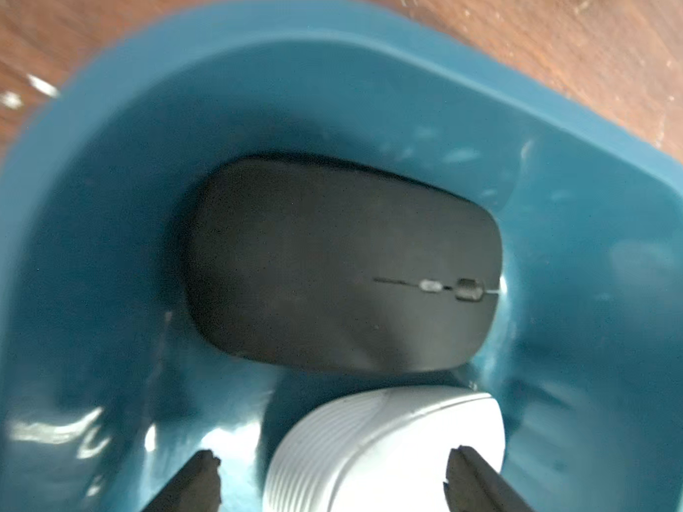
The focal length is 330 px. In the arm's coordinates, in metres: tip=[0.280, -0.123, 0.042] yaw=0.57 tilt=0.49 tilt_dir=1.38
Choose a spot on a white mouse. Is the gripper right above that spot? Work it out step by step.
White mouse: at (366, 478)
Where the gripper would land: (326, 465)
Offset right in the image ≈ 0.011 m
Offset up in the image ≈ -0.003 m
Image right, in the arm's axes = (cos(yaw), sin(yaw)) = (cos(0.57), sin(0.57)) = (0.842, 0.540)
Image up, in the arm's axes = (-sin(yaw), cos(yaw)) = (-0.540, 0.842)
Move = offset right * image right + offset up * image up = 0.011 * (0.842, 0.540) + (-0.003) * (-0.540, 0.842) = (0.011, 0.003) m
Target = tip + move = (0.280, -0.123) + (0.011, 0.003) = (0.291, -0.120) m
Length of the move = sqrt(0.011^2 + 0.003^2) = 0.011 m
Lined up (within 0.02 m)? 0.011 < 0.02, so yes
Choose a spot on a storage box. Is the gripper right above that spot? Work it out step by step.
Storage box: at (619, 271)
Where the gripper would land: (326, 465)
Offset right in the image ≈ 0.086 m
Offset up in the image ≈ 0.051 m
Image right, in the arm's axes = (cos(yaw), sin(yaw)) = (cos(0.57), sin(0.57)) = (0.842, 0.540)
Image up, in the arm's axes = (-sin(yaw), cos(yaw)) = (-0.540, 0.842)
Move = offset right * image right + offset up * image up = 0.086 * (0.842, 0.540) + 0.051 * (-0.540, 0.842) = (0.045, 0.089) m
Target = tip + move = (0.280, -0.123) + (0.045, 0.089) = (0.325, -0.034) m
Length of the move = sqrt(0.045^2 + 0.089^2) = 0.100 m
Lined up (within 0.02 m)? 0.100 >= 0.02, so no
